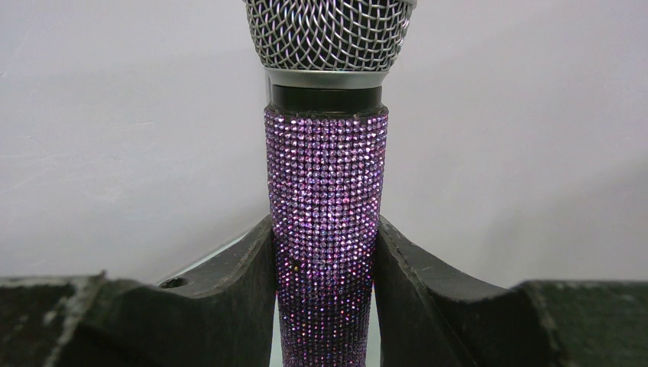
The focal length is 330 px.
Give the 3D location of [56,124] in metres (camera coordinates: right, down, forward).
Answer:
(-0.446, -0.100, 0.535)

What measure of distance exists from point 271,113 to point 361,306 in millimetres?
74

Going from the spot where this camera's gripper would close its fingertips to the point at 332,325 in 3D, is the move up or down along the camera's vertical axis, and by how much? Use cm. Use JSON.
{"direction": "down", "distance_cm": 3.2}

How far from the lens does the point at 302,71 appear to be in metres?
0.087

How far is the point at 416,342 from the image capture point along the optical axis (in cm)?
7.3

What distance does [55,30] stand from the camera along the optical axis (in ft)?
1.627

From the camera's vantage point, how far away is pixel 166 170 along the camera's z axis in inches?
27.86

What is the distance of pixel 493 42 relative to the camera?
0.507 m

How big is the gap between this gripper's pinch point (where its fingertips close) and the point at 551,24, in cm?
50.1

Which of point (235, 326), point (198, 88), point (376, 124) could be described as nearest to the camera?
point (235, 326)

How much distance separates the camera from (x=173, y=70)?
0.649 m

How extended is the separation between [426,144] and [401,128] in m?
0.061

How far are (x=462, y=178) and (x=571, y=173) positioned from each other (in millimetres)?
170

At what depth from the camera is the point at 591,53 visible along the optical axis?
44.1 cm

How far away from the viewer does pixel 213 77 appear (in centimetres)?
71.9

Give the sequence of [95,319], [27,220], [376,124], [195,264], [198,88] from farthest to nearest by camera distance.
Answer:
[195,264]
[198,88]
[27,220]
[376,124]
[95,319]

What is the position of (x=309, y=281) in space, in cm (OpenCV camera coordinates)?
(-0.6, 3.2, 10.9)

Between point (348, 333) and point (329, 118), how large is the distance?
7.8 centimetres

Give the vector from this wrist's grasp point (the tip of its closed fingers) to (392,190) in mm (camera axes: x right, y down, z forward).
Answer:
(147, -4, 588)

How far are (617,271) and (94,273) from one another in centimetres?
94.5

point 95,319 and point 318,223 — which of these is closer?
point 95,319

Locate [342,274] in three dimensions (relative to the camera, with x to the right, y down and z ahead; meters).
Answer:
(0.005, 0.030, 0.108)

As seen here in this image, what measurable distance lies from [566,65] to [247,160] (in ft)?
2.279

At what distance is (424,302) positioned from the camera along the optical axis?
0.066 m

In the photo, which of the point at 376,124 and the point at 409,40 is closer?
the point at 376,124

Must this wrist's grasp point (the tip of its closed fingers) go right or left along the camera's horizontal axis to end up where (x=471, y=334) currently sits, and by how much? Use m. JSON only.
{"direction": "right", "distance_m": 0.024}

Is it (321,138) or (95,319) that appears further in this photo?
(321,138)
